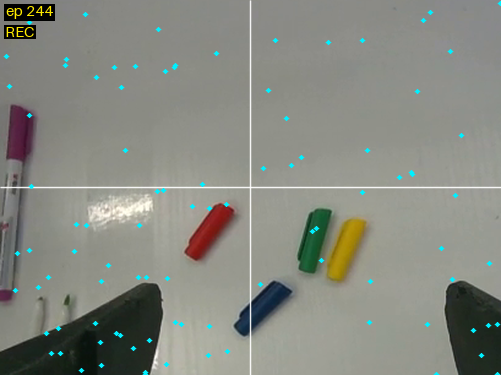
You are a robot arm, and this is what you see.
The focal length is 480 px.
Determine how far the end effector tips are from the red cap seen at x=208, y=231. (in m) 0.175
